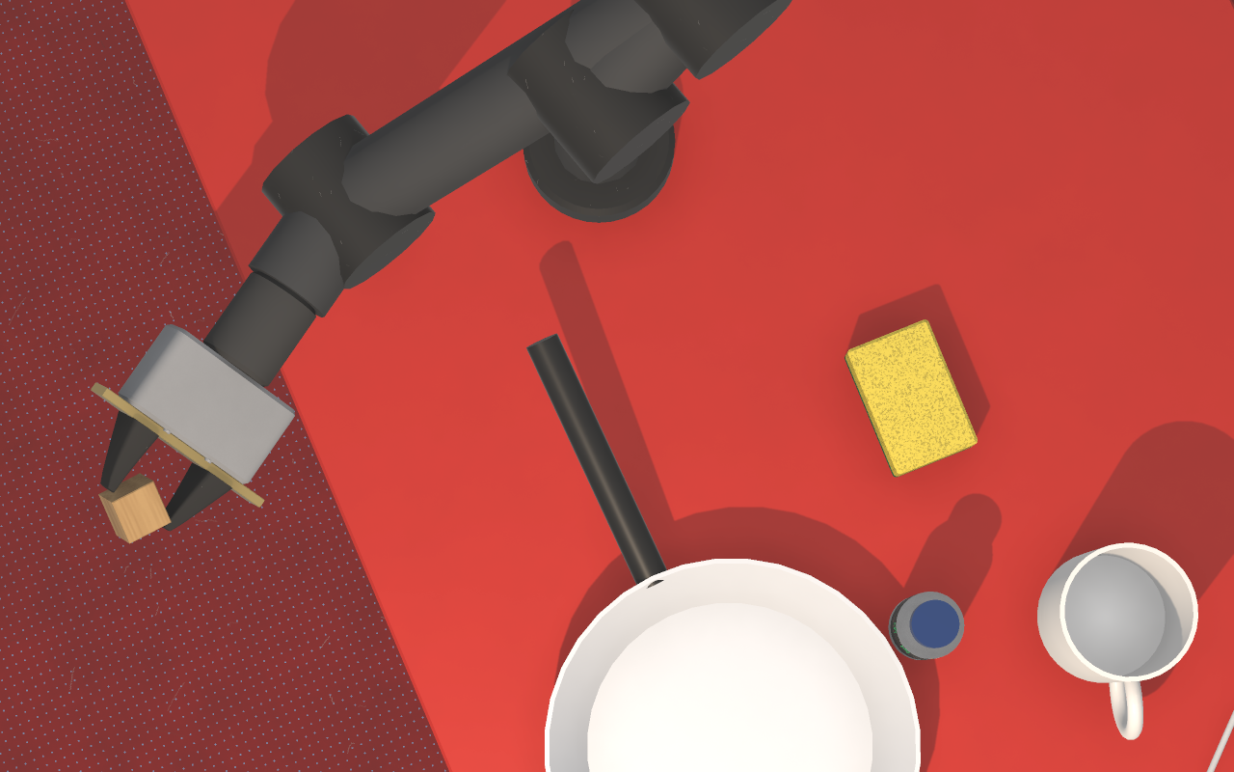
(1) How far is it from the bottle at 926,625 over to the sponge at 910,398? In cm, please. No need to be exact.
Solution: About 16 cm.
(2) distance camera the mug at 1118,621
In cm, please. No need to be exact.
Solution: About 194 cm.
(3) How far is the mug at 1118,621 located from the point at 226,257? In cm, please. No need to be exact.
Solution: About 102 cm.
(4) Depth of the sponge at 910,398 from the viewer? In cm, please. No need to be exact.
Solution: About 193 cm.
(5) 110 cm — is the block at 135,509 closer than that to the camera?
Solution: No.
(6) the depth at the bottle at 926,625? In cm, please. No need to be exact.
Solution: About 185 cm.
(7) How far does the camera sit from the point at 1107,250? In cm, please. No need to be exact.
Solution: About 197 cm.
